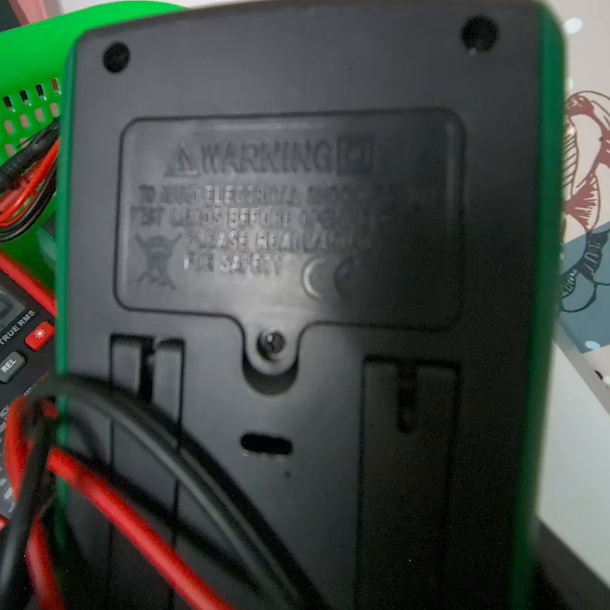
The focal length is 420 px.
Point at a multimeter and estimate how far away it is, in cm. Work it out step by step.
Position in the image: (302, 266)
Edges: (57, 297), (554, 312)
Size in pixels = sqrt((554 - 57)^2 + (312 - 297)^2) = 497 px
True size ≈ 7.9 cm
Distance = focal length * true size / size in pixels = 420 * 7.9 / 497 = 6.7 cm
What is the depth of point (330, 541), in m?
0.062
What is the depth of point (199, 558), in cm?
6.5
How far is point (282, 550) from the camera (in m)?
0.063
